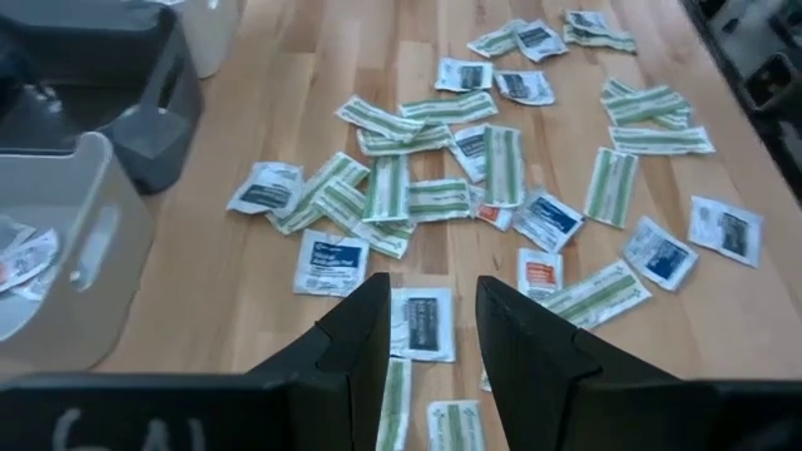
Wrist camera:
(1) Which direction, right or left in the image, do you nudge the green-and-white strip packet at <396, 127> to move it nearer the white packet at <658, 254>?
Options: right | left
Solution: right
(2) Which vertical line of a 3x3 composition grid lies farther from the white packet at <658, 254>: right or left?
Options: right | left
Solution: left
